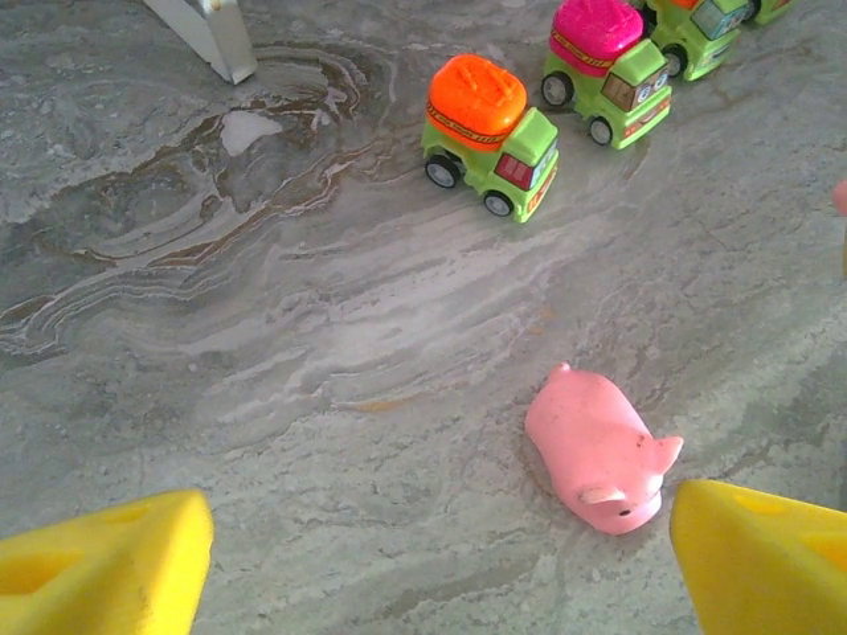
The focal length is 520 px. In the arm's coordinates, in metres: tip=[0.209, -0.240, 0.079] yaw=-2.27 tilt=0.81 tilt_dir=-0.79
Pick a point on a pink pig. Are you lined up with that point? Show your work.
Pink pig: pixel (606, 463)
Where the gripper would land if lowered straight down: (417, 514)
Gap right in the picture ≈ 0.049 m
Gap up in the picture ≈ 0.012 m
Picture right, in the arm's axes = (cos(yaw), sin(yaw)) = (cos(-2.27), sin(-2.27)) = (-0.644, -0.765)
Picture up, in the arm's axes = (-sin(yaw), cos(yaw)) = (0.765, -0.644)
Move = gap right * picture right + gap up * picture up = 0.049 * (-0.644, -0.765) + 0.012 * (0.765, -0.644) = (-0.022, -0.045) m
New position = tip + move = (0.209, -0.240) + (-0.022, -0.045) = (0.187, -0.285) m
Length of the move = sqrt((-0.022)^2 + (-0.045)^2) = 0.050 m
Lined up (within 0.02 m)? 0.050 >= 0.02, so no
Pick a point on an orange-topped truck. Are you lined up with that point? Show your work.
Orange-topped truck: pixel (492, 142)
Where the gripper would land if lowered straight down: (417, 514)
Gap right in the picture ≈ 0.021 m
Gap up in the picture ≈ 0.110 m
Picture right, in the arm's axes = (cos(yaw), sin(yaw)) = (cos(-2.27), sin(-2.27)) = (-0.644, -0.765)
Picture up, in the arm's axes = (-sin(yaw), cos(yaw)) = (0.765, -0.644)
Move = gap right * picture right + gap up * picture up = 0.021 * (-0.644, -0.765) + 0.110 * (0.765, -0.644) = (0.071, -0.087) m
New position = tip + move = (0.209, -0.240) + (0.071, -0.087) = (0.280, -0.327) m
Length of the move = sqrt(0.071^2 + (-0.087)^2) = 0.112 m
Lined up (within 0.02 m)? 0.112 >= 0.02, so no
